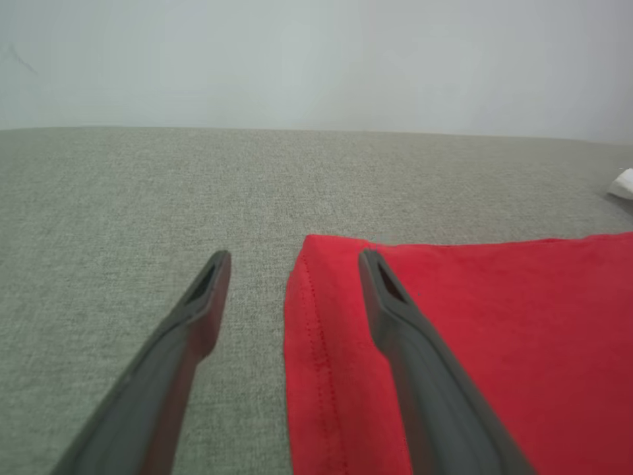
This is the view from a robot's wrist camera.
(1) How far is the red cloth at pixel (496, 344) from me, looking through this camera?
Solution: Looks like 14.5 centimeters.
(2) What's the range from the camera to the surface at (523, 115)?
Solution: It's 53.5 centimeters away.
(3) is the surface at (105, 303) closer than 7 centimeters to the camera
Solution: No
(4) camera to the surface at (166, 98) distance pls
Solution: 41.6 centimeters from the camera.
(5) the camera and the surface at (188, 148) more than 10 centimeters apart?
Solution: Yes
